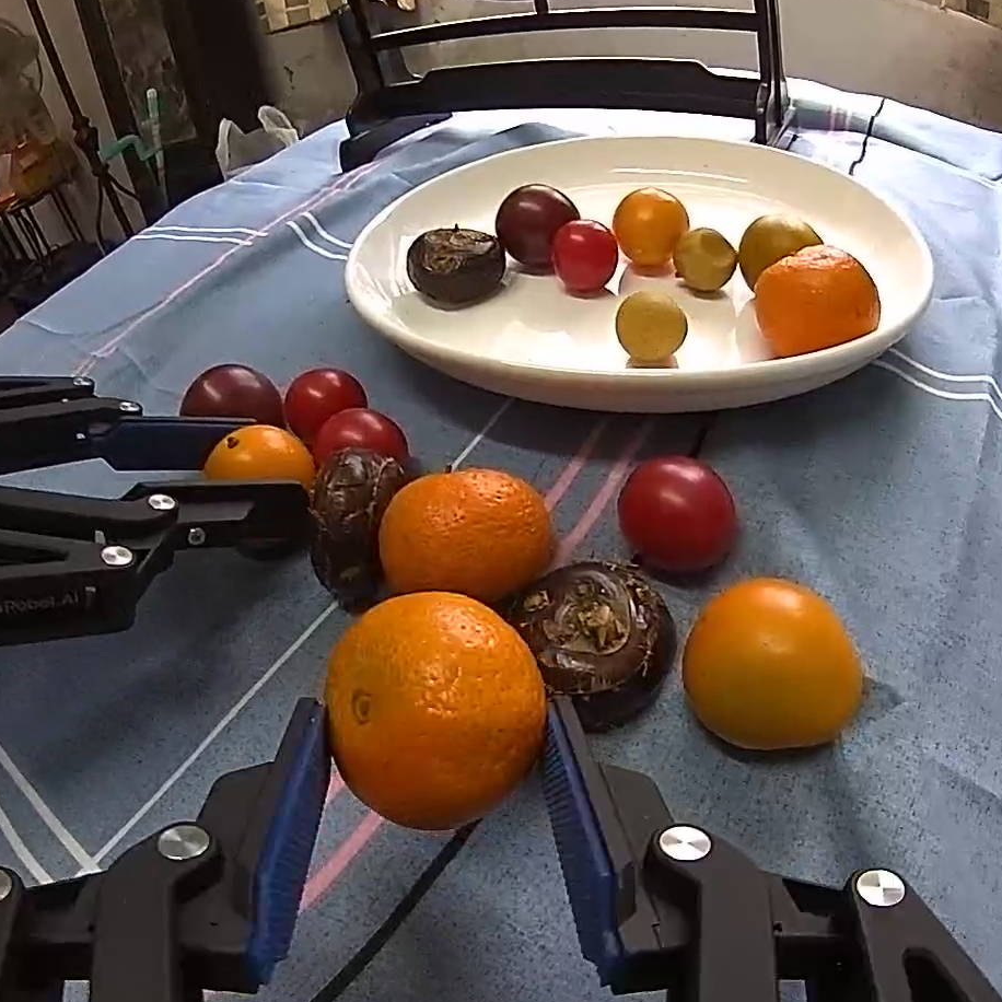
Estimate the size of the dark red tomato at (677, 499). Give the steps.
Real size ≈ 3.0 cm
Edge pixels: (677, 456), (677, 571)
Apparent size = 571 - 456 = 115 px
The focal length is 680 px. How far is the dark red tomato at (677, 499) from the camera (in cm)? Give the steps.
Depth = focal length · real size / apparent size = 680 · 3.0 / 115 = 17.7 cm
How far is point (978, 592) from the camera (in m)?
0.143
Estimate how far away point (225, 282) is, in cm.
35.5
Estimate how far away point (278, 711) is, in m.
0.174
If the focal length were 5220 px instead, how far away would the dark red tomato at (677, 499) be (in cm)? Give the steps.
Depth = focal length · real size / apparent size = 5220 · 3.0 / 115 = 136.2 cm
